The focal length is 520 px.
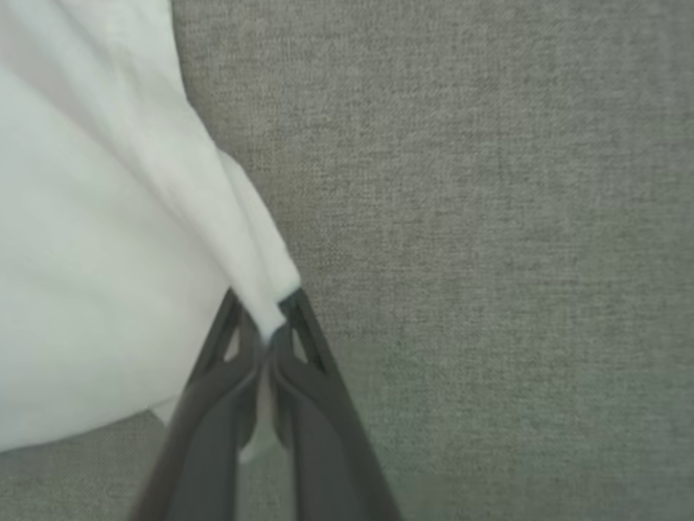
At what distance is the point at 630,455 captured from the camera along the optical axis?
14.9 cm

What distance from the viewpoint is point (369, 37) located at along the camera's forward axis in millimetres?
136

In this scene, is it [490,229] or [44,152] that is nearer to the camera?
[44,152]

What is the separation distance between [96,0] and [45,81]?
2.8 centimetres

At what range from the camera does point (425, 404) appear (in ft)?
0.466

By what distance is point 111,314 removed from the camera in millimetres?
113

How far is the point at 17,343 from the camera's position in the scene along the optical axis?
0.110 meters

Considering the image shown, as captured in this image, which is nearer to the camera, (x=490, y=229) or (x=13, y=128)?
(x=13, y=128)

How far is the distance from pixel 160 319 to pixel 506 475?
0.100 m

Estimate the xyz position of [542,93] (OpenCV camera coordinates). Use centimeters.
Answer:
(4.9, -4.2, 14.0)

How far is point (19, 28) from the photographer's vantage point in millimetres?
110

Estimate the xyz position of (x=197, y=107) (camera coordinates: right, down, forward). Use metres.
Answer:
(-0.040, -0.041, 0.133)

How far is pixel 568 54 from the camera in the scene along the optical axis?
14.0 centimetres

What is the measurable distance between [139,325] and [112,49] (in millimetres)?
69

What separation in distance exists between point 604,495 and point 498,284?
6.4 cm

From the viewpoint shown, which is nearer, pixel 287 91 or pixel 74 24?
pixel 74 24

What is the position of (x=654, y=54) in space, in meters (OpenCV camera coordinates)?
(0.077, -0.052, 0.142)

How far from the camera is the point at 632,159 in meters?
0.141

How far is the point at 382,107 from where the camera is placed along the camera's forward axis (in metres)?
0.137

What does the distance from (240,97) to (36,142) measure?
2.12 inches

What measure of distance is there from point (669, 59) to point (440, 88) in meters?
0.057
